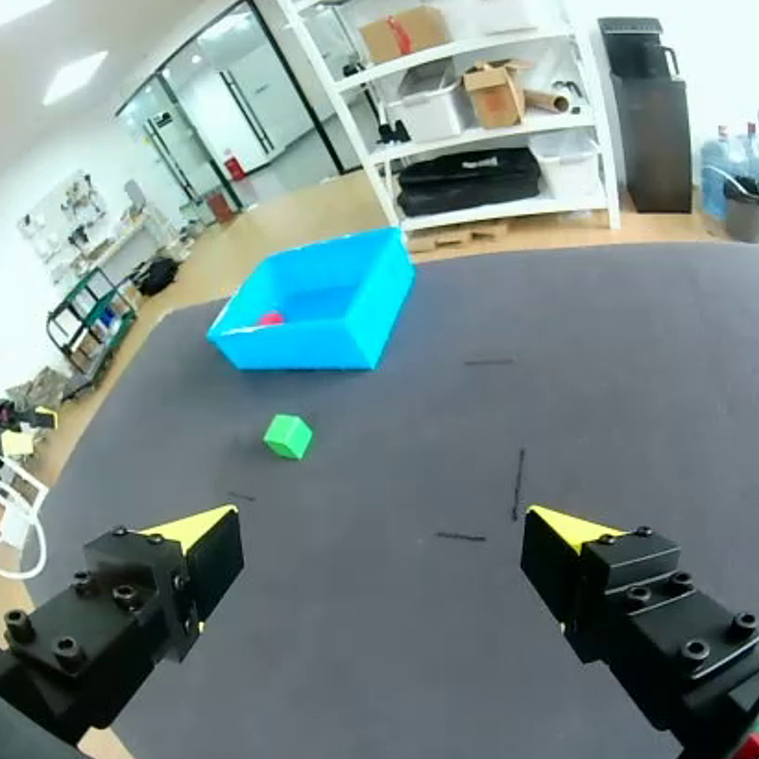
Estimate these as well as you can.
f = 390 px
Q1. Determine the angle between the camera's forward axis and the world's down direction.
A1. 47 degrees

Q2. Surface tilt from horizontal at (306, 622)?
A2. 0 degrees

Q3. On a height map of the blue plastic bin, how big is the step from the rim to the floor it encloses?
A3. 7.0 centimeters

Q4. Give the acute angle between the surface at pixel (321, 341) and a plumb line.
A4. 3 degrees

